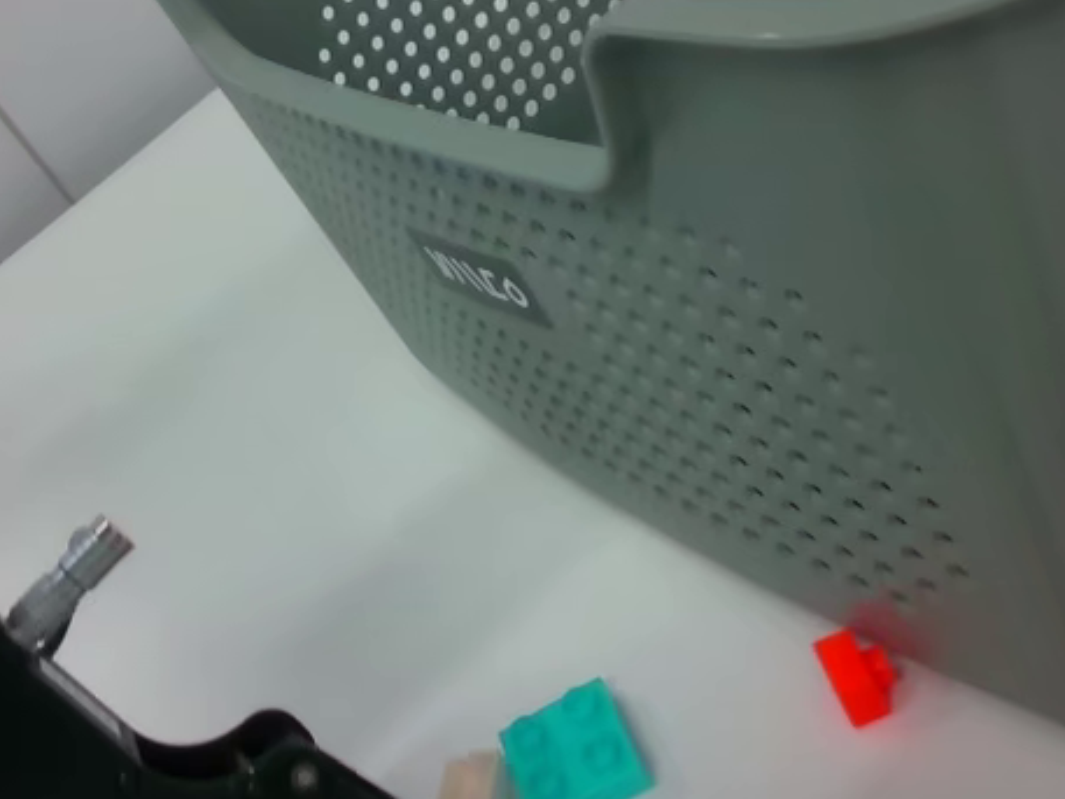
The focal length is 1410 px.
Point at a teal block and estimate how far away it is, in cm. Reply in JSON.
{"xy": [572, 758], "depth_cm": 35.6}
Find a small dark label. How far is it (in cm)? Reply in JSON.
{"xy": [490, 280], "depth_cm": 34.7}
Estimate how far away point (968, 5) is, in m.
0.17
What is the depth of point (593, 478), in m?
0.41
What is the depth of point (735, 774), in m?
0.34
